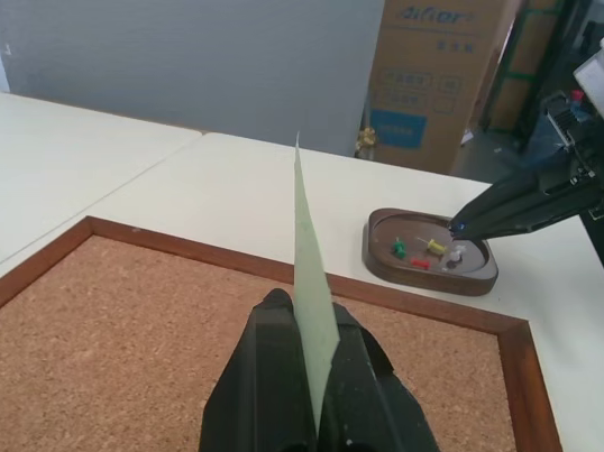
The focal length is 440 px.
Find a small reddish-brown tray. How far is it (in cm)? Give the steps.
Position in the image: (423, 275)
Edge pixels: (363, 240), (496, 264)
Size in pixels = √((496 − 363)² + (264 − 240)²) = 135 px
Physical size ≈ 9.1 cm
Distance = focal length × physical size / size in pixels = 440 × 9.1 / 135 = 29.7 cm
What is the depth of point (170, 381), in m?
0.203
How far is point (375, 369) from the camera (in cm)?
6.8
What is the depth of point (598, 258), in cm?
36.8
